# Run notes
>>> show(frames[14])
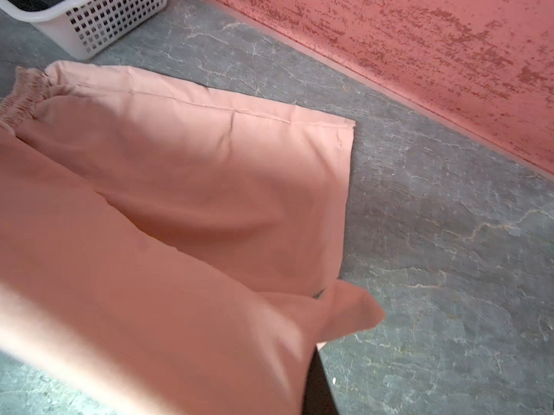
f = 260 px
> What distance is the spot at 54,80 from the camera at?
Around 15.7 inches.
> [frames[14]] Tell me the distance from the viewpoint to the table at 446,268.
Around 14.8 inches.
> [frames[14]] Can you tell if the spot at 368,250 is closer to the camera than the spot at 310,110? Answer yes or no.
Yes.
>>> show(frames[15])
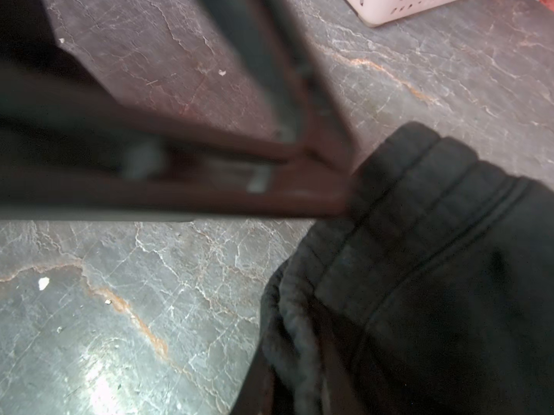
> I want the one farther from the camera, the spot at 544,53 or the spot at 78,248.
The spot at 544,53.
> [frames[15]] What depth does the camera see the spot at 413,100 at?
Around 8.8 inches.
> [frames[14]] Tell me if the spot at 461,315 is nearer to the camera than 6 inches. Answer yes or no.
No.
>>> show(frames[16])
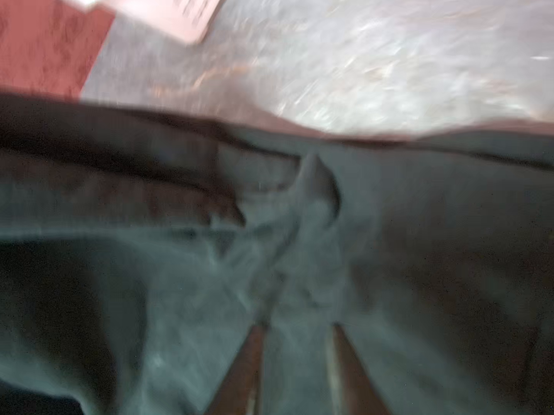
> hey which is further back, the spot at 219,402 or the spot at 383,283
The spot at 383,283.
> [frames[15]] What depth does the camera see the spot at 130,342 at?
Around 5.9 inches.
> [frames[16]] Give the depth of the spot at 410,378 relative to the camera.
Around 5.0 inches.
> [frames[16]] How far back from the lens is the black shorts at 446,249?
Around 5.0 inches.
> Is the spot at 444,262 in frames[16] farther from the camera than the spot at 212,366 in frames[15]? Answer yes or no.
No.
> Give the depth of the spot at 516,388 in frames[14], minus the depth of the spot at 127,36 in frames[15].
4.1 inches.
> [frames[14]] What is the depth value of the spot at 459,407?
Around 12.7 inches.
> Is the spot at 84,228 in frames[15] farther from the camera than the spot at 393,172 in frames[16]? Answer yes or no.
Yes.
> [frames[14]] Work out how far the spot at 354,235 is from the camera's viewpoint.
Around 15.1 inches.
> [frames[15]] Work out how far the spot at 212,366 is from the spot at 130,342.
Around 1.8 inches.
